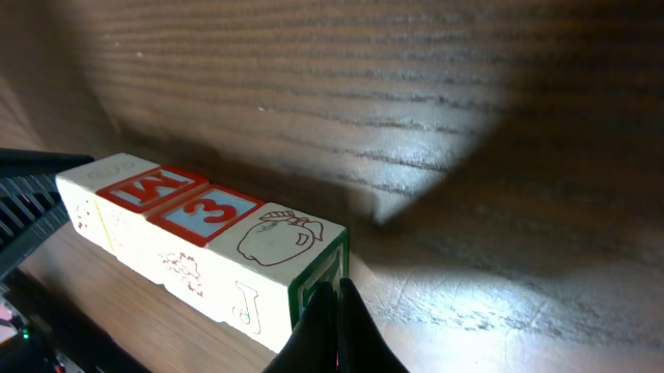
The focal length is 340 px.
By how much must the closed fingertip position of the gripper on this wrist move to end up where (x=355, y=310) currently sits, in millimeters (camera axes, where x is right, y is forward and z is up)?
(6, -22, 8)

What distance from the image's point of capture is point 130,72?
0.13 m

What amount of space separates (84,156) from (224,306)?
11.3cm

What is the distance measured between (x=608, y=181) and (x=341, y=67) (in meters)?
0.06

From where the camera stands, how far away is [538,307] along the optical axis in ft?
0.26

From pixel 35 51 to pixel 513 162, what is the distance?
21.5 cm

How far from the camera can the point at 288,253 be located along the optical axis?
93 mm

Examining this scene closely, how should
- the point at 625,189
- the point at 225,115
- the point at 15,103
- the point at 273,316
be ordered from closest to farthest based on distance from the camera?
the point at 625,189 → the point at 273,316 → the point at 225,115 → the point at 15,103

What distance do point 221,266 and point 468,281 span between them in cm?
6.7

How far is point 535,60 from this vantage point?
6.1 centimetres

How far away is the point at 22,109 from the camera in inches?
8.10

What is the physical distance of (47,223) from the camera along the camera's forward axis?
15.1cm

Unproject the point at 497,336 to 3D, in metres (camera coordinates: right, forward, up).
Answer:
(0.045, 0.089, -0.040)

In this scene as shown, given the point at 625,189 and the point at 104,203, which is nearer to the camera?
the point at 625,189

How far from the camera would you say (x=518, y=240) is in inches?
2.99

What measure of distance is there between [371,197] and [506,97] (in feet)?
0.14

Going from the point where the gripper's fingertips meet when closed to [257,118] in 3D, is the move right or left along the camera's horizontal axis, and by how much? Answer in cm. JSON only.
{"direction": "left", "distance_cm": 2.2}

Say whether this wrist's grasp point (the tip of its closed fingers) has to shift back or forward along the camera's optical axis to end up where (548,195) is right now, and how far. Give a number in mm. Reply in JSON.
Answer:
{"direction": "back", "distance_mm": 26}

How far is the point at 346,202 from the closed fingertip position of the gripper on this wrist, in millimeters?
30

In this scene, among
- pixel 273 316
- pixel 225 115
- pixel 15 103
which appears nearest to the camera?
pixel 273 316

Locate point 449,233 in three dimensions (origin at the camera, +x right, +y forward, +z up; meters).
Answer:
(0.030, 0.085, -0.012)

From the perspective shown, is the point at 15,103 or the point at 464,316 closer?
the point at 464,316

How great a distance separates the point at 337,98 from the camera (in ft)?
0.28

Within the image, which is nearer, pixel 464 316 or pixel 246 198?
pixel 464 316

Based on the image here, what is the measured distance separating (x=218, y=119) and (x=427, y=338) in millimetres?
97

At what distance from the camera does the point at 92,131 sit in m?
0.17

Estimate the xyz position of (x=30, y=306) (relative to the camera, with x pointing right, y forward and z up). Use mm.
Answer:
(-352, 393, -143)
